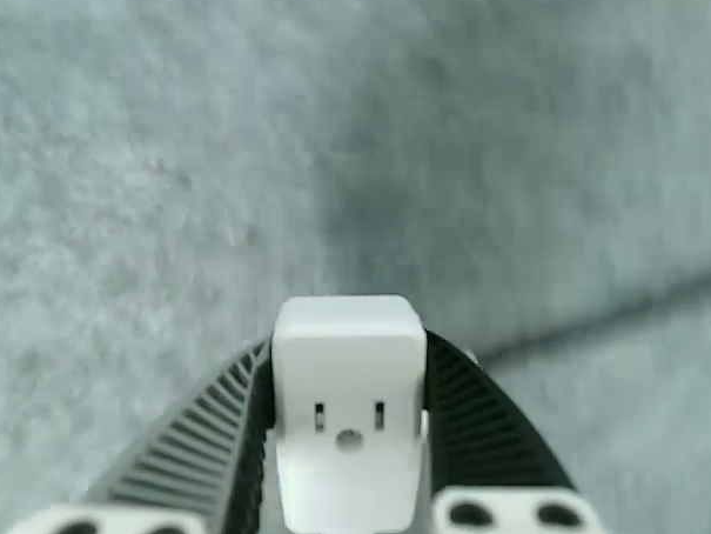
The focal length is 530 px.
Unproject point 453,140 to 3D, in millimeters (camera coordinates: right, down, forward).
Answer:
(28, -36, 151)

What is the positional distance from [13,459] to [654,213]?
0.688 ft

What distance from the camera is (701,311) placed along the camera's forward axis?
0.171m

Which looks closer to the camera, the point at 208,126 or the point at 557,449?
the point at 208,126

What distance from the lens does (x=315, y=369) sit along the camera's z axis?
0.365 feet

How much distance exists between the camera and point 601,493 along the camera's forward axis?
0.185 metres

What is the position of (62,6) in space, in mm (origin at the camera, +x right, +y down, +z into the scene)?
(-74, -66, 133)

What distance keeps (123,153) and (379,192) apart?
0.231ft

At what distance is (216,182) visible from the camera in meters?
0.147

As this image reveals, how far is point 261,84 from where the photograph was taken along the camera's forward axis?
142 millimetres

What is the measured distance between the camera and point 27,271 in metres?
0.149

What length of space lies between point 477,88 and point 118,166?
10.1 cm

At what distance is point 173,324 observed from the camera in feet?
0.513

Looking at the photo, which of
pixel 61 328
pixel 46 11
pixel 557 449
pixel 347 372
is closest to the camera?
pixel 347 372

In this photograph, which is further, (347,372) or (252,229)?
(252,229)

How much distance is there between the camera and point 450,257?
6.28 inches

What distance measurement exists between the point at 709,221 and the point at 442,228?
0.083m
